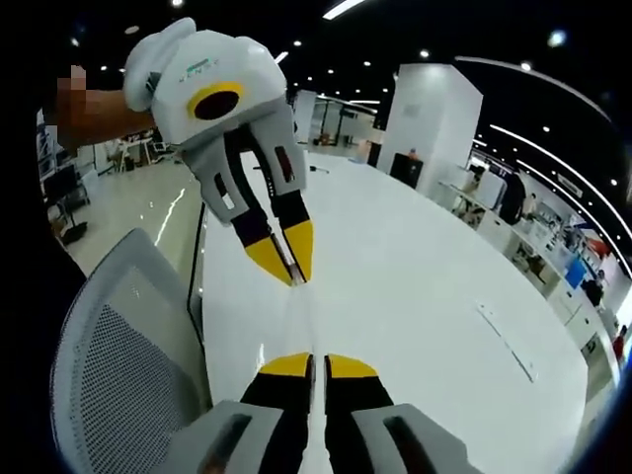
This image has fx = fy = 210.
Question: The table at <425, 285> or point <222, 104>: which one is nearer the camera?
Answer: Point <222, 104>

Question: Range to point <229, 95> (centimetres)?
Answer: 6.6 cm

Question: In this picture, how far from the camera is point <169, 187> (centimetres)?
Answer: 282.2 cm

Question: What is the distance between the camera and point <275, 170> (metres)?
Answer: 0.135 m

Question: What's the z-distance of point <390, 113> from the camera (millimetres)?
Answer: 2581 mm

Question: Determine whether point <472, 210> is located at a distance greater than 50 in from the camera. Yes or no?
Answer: Yes

